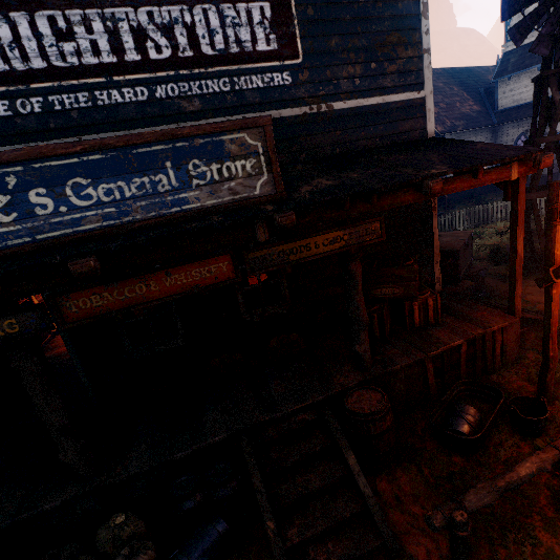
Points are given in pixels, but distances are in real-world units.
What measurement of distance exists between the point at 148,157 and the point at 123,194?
0.44m

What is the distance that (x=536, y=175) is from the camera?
8884mm

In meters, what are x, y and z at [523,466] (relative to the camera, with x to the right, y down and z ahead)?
(2.49, 1.90, 3.17)

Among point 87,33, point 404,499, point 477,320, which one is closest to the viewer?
point 404,499

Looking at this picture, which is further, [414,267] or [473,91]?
[473,91]

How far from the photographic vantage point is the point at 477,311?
6.16 metres

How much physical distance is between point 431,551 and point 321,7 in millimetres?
7669

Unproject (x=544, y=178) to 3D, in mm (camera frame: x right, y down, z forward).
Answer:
(19139, -7246, 23342)

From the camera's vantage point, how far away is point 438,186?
4.12m

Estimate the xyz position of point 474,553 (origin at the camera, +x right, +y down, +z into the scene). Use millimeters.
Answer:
(2064, 2895, 3284)

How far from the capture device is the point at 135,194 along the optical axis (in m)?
3.54

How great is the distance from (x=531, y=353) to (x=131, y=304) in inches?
276

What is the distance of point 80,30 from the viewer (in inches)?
188

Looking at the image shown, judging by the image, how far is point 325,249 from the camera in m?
4.30

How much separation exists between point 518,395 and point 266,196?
4670 mm

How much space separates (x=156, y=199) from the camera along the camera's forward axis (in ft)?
11.8

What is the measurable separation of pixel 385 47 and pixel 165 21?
3.62 m

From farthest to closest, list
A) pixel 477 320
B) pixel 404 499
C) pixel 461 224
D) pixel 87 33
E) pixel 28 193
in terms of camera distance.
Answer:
1. pixel 461 224
2. pixel 477 320
3. pixel 87 33
4. pixel 404 499
5. pixel 28 193

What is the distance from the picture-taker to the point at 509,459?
13.7ft

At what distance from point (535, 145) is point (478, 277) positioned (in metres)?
3.81

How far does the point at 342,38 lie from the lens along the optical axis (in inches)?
226

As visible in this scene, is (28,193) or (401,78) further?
(401,78)

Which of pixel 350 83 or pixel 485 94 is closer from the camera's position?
pixel 350 83
